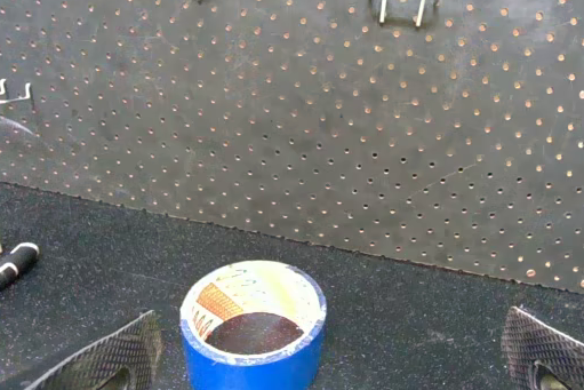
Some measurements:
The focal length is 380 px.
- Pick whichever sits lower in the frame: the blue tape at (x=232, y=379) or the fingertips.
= the blue tape at (x=232, y=379)
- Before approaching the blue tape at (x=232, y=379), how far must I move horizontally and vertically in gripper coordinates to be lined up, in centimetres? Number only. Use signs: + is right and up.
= -5.6, -11.0
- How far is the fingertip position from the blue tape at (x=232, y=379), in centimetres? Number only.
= 13.7
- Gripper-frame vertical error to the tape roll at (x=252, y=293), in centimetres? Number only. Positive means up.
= -11.8
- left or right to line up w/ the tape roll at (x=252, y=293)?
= left
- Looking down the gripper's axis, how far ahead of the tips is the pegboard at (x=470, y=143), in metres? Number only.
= 0.233
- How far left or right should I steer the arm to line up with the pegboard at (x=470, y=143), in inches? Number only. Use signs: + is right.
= +4.4
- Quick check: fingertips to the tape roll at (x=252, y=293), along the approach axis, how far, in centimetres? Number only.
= 13.5
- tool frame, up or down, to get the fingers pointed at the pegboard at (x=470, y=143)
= down
